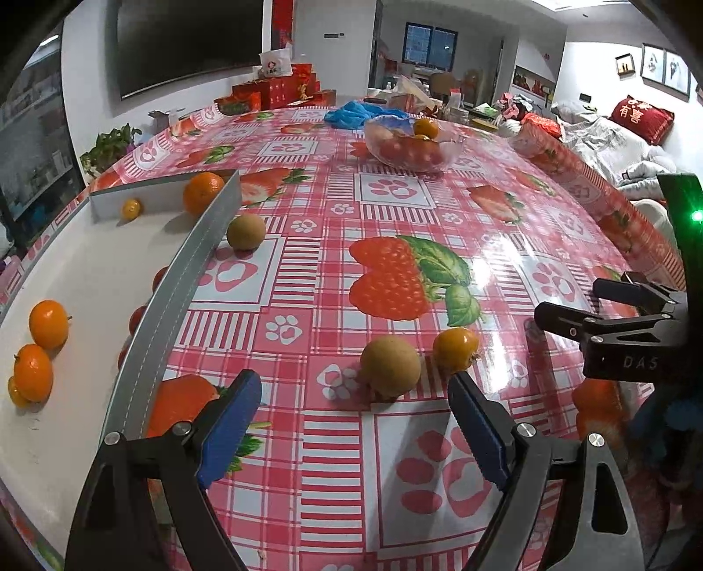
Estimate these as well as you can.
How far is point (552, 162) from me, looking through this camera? Maybe 0.415 metres.
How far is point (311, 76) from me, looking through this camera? Maybe 2.219 metres.
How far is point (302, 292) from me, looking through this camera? Maybe 0.159 metres.
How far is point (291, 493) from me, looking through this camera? Maybe 0.089 metres.
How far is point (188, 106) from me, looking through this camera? Maybe 1.451 metres.
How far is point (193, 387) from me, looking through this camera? Maybe 0.114 metres.
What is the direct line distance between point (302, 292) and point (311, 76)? 3.249 metres or so.
